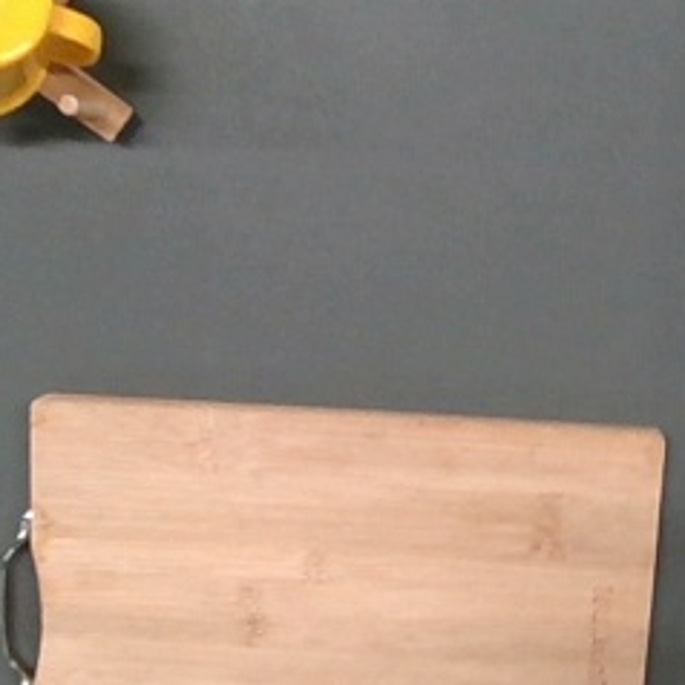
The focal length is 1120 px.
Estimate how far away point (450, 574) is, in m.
0.596
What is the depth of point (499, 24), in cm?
56.3
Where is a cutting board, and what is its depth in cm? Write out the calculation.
Position in the image: (335, 623)
Endpoints: (42, 607), (646, 640)
Apparent size = sqrt((646 - 42)**2 + (640 - 607)**2) = 605 px
True size ~ 32.5 cm
Depth = focal length * true size / apparent size = 1120 * 32.5 / 605 = 60.2 cm
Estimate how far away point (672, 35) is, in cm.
56.6
